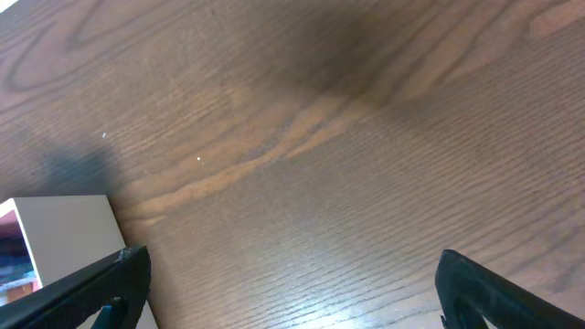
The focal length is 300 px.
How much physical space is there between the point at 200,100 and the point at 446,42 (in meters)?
0.235

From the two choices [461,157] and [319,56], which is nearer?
[461,157]

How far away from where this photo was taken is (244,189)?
28.7cm

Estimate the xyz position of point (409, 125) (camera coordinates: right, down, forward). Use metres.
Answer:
(0.103, -0.032, 0.254)

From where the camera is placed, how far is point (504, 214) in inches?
9.15

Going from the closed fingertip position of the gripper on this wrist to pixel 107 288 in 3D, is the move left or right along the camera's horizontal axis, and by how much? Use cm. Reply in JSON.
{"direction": "left", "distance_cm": 4.6}

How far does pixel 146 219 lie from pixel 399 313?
0.259 metres

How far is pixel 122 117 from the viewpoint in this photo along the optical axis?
1.074 feet

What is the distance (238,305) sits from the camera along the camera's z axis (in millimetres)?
280

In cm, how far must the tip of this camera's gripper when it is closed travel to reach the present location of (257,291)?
20.3

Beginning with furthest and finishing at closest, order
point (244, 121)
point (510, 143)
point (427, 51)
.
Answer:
point (244, 121)
point (427, 51)
point (510, 143)

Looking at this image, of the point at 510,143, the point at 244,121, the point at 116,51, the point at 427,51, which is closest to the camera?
the point at 510,143

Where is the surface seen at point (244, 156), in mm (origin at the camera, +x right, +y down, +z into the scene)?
(-44, -6, 289)

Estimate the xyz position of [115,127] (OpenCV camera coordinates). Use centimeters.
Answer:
(-19.4, -4.0, 32.9)

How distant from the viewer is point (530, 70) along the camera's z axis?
0.235m

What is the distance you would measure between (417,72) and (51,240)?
1.121 ft

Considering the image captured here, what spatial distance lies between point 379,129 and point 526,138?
112 millimetres

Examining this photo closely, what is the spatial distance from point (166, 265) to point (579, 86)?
1.284 feet

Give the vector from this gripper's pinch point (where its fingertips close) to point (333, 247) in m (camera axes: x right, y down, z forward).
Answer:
(0.039, 0.040, 0.168)

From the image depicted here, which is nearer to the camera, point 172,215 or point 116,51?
point 172,215

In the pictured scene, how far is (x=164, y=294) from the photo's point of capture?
0.299 metres

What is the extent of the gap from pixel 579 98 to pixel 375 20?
170 mm

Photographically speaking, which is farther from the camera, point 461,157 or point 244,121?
point 244,121

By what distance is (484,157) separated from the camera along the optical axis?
23.8cm

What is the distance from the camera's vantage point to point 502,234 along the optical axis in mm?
232

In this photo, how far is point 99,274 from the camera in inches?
2.83

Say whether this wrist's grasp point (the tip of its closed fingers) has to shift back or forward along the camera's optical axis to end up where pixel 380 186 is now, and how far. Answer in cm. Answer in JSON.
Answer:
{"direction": "forward", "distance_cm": 16.2}
